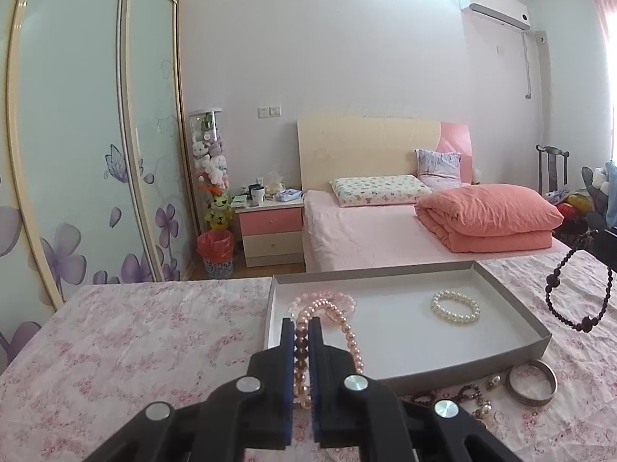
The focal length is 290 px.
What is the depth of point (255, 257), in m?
2.11
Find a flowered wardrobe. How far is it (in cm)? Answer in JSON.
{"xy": [56, 182], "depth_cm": 75.6}
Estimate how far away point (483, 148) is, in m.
2.20
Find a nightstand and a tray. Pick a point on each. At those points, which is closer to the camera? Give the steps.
Nightstand: at (271, 229), depth ~ 202.9 cm
Tray: at (411, 349), depth ~ 30.5 cm
Comparison: 30.5 < 202.9
Answer: tray
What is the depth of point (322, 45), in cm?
183.0
